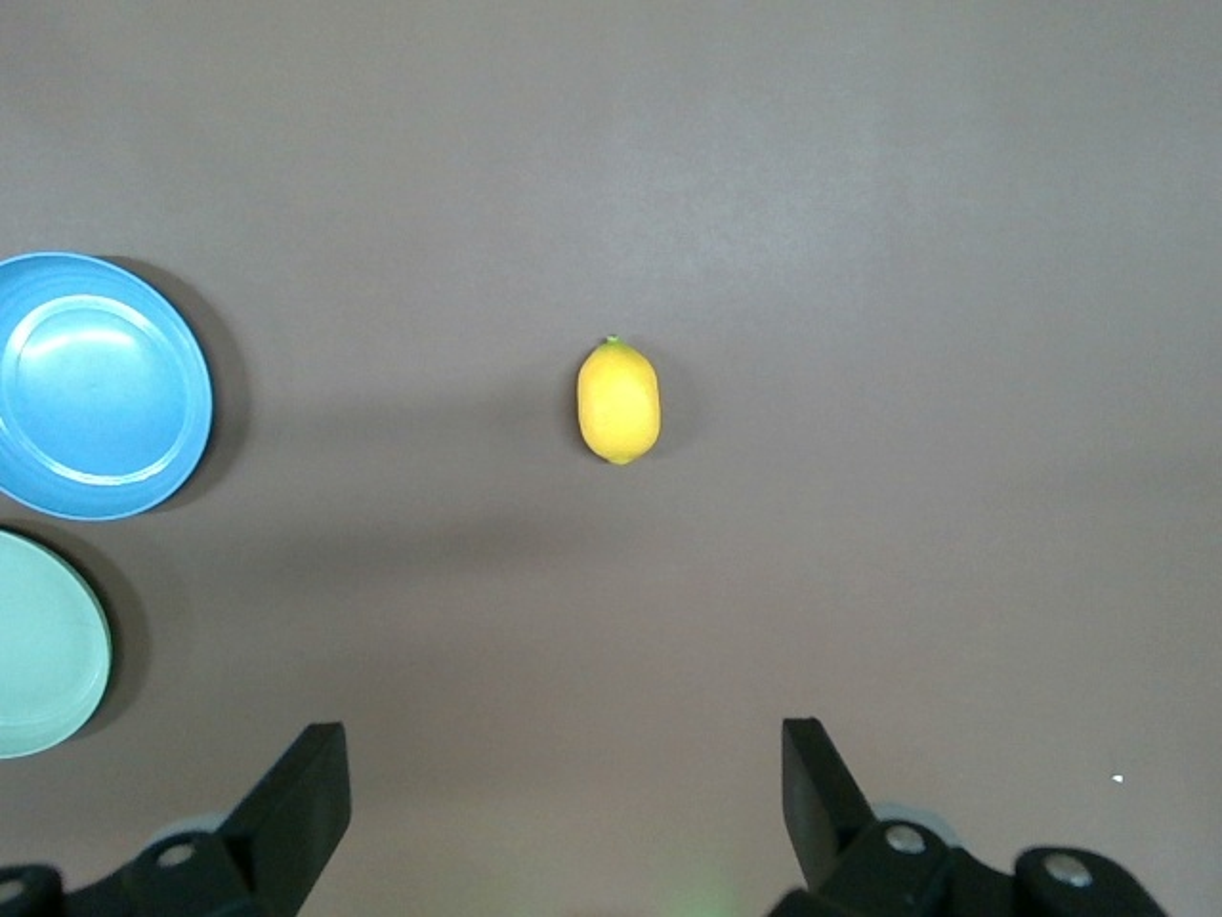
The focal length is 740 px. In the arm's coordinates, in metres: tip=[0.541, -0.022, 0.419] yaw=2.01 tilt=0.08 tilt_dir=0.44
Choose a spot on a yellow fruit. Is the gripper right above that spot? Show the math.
Yellow fruit: at (617, 381)
Spot straight below the gripper: (595, 440)
Offset right in the picture ≈ 0.016 m
Offset up in the picture ≈ 0.043 m
Picture right, in the arm's axes = (cos(yaw), sin(yaw)) = (cos(2.01), sin(2.01)) = (-0.425, 0.905)
Picture up, in the arm's axes = (-sin(yaw), cos(yaw)) = (-0.905, -0.425)
Move = offset right · picture right + offset up · picture up = 0.016 · (-0.425, 0.905) + 0.043 · (-0.905, -0.425) = (-0.046, -0.004) m
Goal = tip + move = (0.541, -0.022) + (-0.046, -0.004) = (0.495, -0.026) m
Distance to move = √((-0.046)² + (-0.004)²) = 0.046 m
Lined up (within 0.02 m)? 0.046 ≥ 0.02, so no
